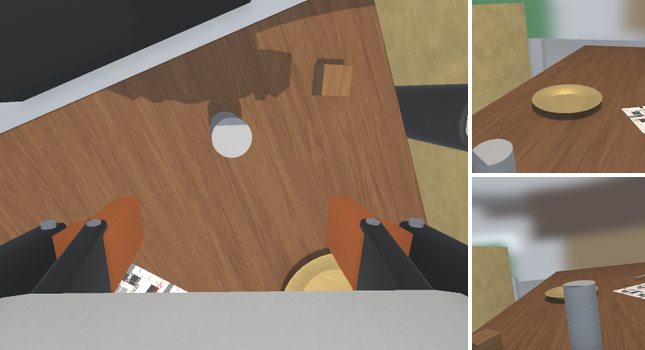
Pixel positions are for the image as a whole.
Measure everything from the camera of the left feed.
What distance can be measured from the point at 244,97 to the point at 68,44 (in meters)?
0.43

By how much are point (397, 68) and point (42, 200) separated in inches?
38.14

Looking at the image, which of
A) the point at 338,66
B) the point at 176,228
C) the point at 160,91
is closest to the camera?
the point at 338,66

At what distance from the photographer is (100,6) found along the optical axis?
0.48m

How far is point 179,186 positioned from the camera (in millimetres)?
382

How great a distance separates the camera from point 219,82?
0.35 m

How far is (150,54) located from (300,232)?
74.7 centimetres

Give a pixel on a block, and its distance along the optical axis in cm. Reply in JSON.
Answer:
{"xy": [332, 80], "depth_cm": 33.3}

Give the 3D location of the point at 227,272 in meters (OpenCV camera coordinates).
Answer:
(-0.008, 0.134, 0.420)

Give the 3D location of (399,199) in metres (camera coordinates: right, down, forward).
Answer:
(0.228, 0.034, 0.416)

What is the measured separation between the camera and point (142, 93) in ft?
1.15

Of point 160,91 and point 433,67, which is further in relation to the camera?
point 433,67

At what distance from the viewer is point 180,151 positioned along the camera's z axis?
0.37m

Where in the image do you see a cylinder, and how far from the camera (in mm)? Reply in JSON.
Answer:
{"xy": [230, 134], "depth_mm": 282}

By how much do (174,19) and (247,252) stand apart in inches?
23.65

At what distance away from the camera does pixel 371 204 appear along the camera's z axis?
414 mm

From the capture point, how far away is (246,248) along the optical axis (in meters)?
0.41

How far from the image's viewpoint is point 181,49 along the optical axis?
92.3 centimetres

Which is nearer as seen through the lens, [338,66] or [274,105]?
[338,66]
